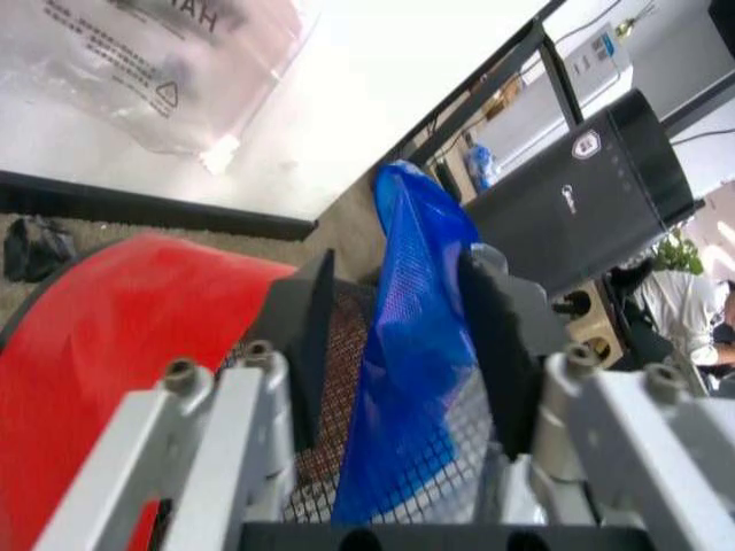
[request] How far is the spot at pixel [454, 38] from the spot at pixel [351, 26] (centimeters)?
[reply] 17 centimeters
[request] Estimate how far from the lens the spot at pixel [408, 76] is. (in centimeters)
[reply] 53 centimeters
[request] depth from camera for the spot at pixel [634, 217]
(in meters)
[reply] 0.60 meters
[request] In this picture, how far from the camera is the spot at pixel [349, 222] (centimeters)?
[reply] 101 centimeters
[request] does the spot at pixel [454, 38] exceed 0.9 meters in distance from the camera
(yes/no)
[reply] No
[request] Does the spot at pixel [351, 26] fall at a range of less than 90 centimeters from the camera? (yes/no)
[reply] Yes
